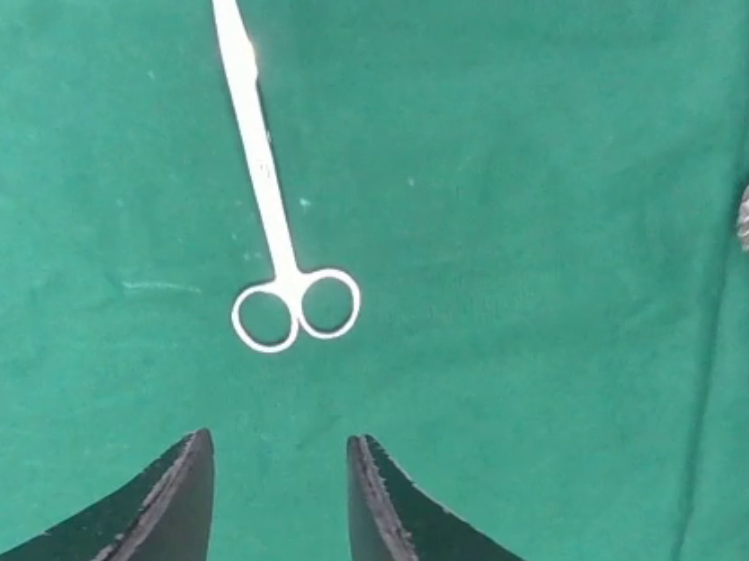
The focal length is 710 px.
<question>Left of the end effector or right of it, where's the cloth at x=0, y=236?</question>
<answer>Left.</answer>
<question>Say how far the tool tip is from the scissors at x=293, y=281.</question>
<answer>15.8 centimetres.</answer>
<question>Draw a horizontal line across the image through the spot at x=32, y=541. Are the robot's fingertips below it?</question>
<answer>No.</answer>
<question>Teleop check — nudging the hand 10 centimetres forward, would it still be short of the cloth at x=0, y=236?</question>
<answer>Yes.</answer>
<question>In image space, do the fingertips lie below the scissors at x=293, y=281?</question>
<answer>Yes.</answer>
